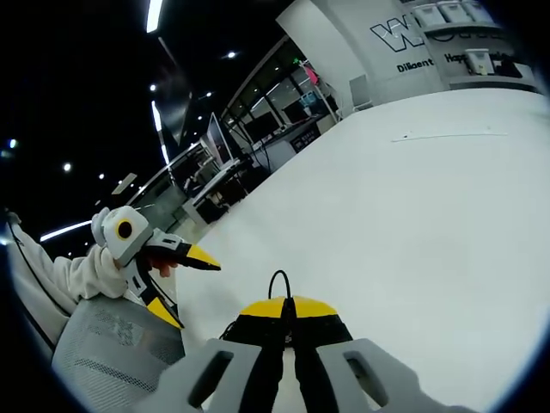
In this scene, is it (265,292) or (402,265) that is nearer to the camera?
(402,265)

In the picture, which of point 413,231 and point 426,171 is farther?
point 426,171

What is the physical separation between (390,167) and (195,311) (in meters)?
0.42

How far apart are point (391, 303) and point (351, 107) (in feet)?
8.21

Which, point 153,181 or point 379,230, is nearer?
point 379,230

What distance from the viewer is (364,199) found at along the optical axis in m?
0.25

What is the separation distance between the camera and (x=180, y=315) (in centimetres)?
26.8

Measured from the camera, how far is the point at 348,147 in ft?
1.56

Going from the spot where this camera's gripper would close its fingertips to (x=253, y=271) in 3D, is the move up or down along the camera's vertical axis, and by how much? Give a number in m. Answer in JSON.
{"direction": "down", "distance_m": 0.030}

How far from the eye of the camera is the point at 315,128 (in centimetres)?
218.9

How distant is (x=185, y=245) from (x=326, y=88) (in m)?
2.62

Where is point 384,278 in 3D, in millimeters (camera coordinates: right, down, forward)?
(93, 61, 140)

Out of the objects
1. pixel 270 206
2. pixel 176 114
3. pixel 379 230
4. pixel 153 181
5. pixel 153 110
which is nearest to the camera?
pixel 379 230

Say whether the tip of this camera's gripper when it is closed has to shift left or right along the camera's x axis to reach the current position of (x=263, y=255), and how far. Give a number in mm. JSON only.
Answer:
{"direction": "left", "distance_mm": 36}

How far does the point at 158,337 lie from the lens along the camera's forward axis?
7.99 inches

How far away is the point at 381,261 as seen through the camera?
157 mm

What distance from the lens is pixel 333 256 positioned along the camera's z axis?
0.663ft

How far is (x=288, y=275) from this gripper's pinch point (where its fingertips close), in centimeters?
9.4

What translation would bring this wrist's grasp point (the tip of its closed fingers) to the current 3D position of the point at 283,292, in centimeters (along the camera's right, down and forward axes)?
(-0.4, 3.3, 7.3)

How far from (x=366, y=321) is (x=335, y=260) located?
8.5 cm

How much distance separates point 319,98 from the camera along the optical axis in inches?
86.81

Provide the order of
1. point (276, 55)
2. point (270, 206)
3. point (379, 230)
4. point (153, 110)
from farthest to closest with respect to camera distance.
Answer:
1. point (276, 55)
2. point (153, 110)
3. point (270, 206)
4. point (379, 230)

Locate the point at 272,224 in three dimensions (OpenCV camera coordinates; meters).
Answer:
(-0.020, 0.025, 0.358)

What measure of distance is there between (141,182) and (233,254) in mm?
5410

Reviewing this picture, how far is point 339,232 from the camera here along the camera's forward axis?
0.23 meters

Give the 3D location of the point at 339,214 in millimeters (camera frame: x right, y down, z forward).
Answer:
(82, 5, 260)

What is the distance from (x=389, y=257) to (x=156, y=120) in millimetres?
3961
